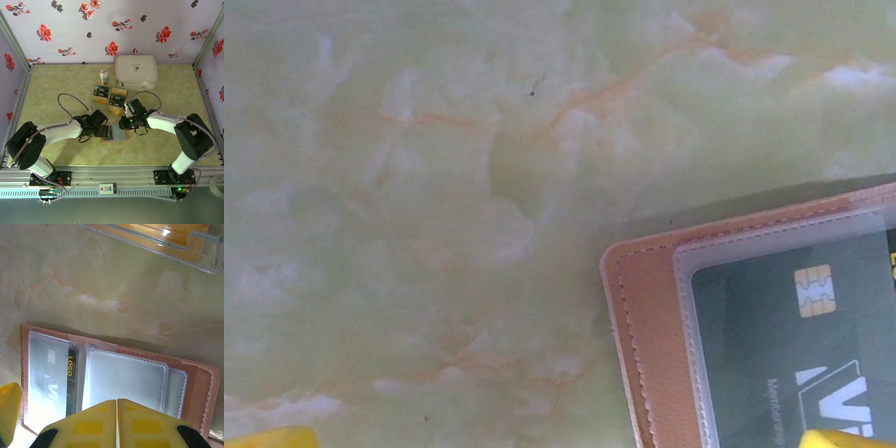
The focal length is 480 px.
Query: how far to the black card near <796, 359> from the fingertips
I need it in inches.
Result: 2.2
